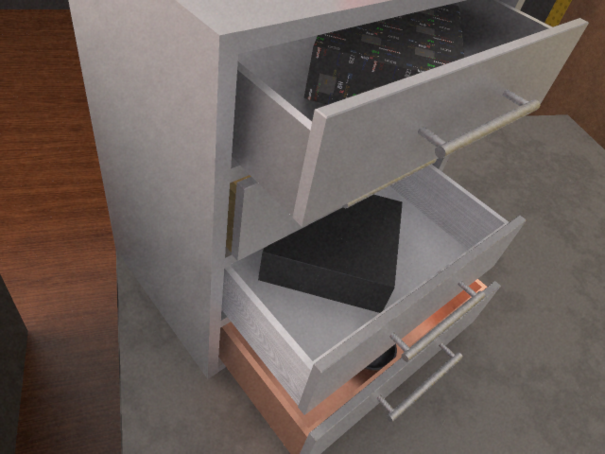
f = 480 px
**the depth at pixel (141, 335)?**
0.735 meters.

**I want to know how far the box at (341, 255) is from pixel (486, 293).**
0.263 meters.

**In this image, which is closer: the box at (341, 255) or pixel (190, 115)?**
Pixel (190, 115).

